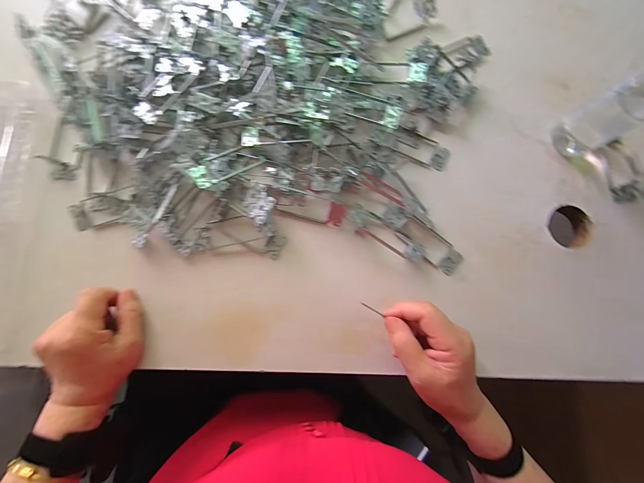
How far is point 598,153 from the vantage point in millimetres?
380

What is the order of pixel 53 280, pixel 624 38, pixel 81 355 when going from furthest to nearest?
pixel 624 38, pixel 53 280, pixel 81 355

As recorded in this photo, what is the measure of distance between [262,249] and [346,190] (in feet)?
0.441

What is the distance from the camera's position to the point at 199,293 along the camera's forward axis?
0.355m

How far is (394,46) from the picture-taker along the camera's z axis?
0.412 m

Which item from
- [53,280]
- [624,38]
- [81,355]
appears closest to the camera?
[81,355]

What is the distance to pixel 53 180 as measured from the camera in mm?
369

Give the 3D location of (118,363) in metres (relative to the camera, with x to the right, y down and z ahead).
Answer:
(-0.224, 0.135, 0.304)

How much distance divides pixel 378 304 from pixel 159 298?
0.278 m

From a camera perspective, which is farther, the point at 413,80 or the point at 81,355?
the point at 413,80

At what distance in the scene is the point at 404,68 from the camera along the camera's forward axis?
1.266 ft

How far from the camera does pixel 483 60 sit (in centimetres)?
41.1

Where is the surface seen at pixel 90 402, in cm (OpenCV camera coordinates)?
(-24.2, 16.9, 28.9)

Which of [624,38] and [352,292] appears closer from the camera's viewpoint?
[352,292]

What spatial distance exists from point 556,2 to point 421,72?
30.8 centimetres

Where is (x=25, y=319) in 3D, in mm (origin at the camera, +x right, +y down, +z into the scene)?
(-363, 95, 338)

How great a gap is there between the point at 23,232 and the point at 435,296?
536 mm

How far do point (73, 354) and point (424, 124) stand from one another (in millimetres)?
492

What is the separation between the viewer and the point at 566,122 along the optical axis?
0.370m

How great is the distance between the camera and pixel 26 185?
0.366 m

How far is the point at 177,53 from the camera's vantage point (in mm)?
350

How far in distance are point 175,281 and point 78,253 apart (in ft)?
0.425

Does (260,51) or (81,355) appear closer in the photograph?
(81,355)
